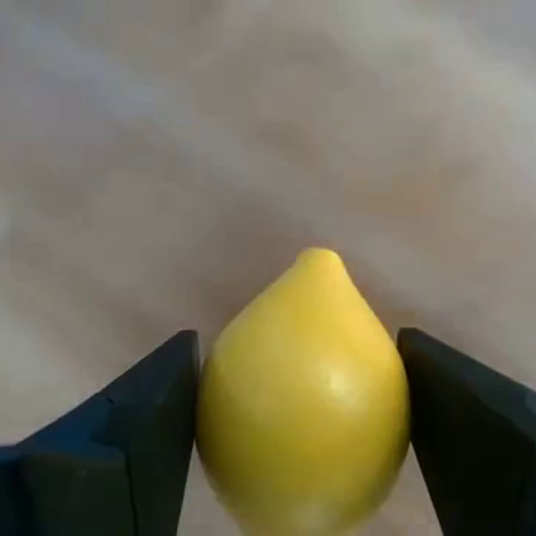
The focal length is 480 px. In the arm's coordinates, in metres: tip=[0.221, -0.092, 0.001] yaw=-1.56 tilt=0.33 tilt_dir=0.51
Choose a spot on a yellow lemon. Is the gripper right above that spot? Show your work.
Yellow lemon: pixel (302, 378)
Going straight down, the gripper lands at: (305, 351)
Gap right in the image ≈ 0.001 m
Gap up in the image ≈ 0.002 m
Image right, in the arm's axes = (cos(yaw), sin(yaw)) = (cos(-1.56), sin(-1.56)) = (0.011, -1.000)
Image up, in the arm's axes = (-sin(yaw), cos(yaw)) = (1.000, 0.011)
Move = gap right · image right + gap up · image up = 0.001 · (0.011, -1.000) + 0.002 · (1.000, 0.011) = (0.002, -0.001) m
Goal = tip + move = (0.221, -0.092) + (0.002, -0.001) = (0.223, -0.093) m
Length of the move = √(0.002² + (-0.001)²) = 0.002 m
Lined up (within 0.02 m)? 0.002 < 0.02, so yes
